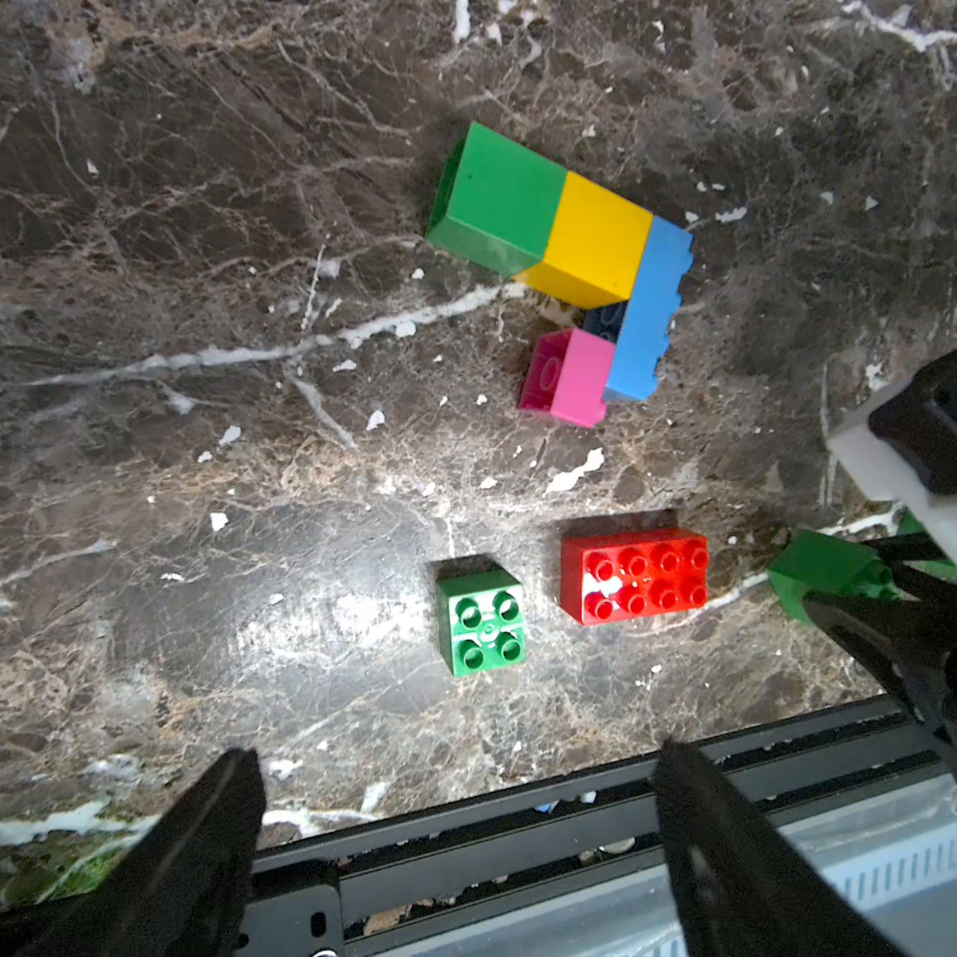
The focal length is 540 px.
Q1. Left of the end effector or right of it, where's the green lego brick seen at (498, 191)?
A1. Right

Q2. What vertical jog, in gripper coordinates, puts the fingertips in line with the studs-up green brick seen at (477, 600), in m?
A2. Down 0.054 m

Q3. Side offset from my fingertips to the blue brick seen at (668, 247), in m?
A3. Right 0.085 m

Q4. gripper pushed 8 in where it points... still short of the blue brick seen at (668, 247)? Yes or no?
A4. No

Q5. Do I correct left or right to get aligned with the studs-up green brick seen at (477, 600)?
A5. Right

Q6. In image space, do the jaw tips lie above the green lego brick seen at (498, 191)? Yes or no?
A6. No

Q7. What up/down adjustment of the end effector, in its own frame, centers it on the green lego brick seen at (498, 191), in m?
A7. Up 0.083 m

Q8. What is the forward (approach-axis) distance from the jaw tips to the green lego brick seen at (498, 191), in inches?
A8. Roughly 5.7 in

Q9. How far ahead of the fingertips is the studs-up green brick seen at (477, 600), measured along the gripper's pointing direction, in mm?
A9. Roughly 107 mm

